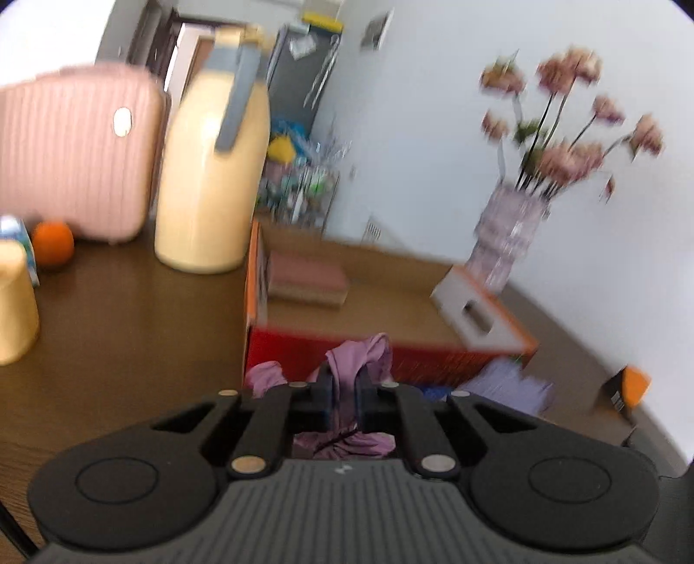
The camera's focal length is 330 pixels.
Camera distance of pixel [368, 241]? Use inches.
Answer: 65.0
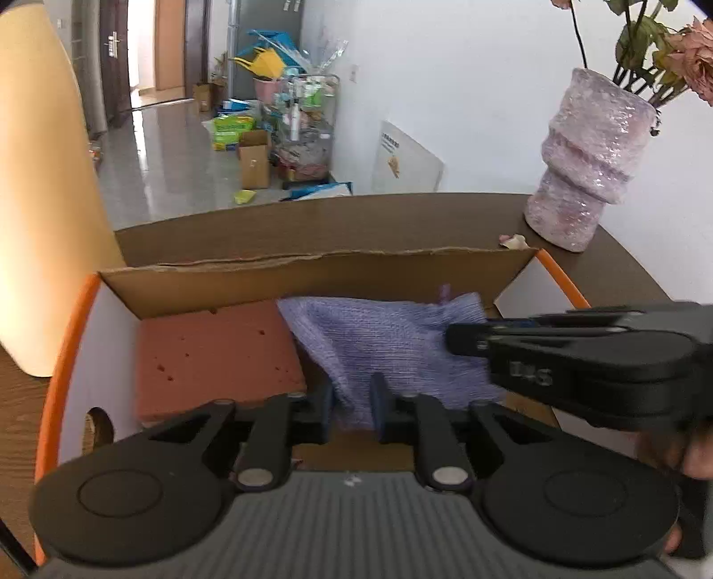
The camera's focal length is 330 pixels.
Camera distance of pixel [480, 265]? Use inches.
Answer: 9.8
